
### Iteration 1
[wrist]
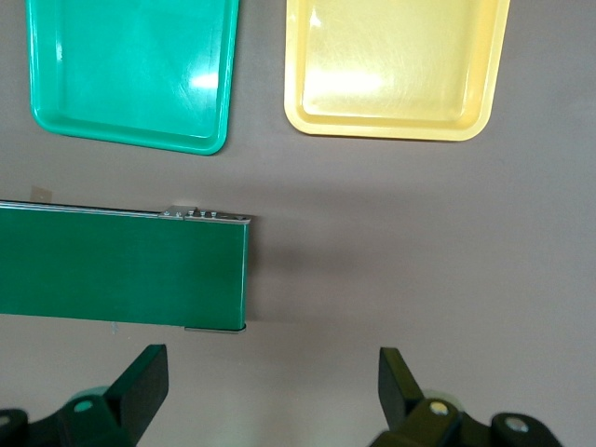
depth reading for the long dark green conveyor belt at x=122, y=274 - 46.7 cm.

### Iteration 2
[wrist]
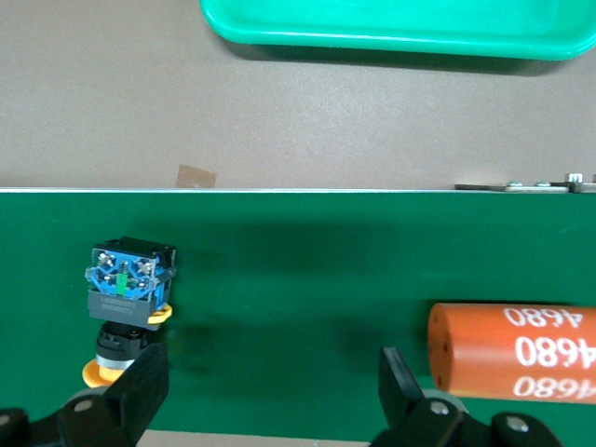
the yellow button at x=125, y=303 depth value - 18.2 cm.
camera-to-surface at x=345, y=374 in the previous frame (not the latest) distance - 58.6 cm.
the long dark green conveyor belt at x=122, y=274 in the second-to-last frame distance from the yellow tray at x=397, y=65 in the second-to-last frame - 45.0 cm.
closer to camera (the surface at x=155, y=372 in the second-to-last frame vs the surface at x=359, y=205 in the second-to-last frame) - The surface at x=155, y=372 in the second-to-last frame.
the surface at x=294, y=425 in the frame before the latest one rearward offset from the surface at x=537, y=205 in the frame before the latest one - 9.6 cm.
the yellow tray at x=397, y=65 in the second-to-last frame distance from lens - 46.8 cm.
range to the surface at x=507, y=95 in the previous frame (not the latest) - 47.8 cm.
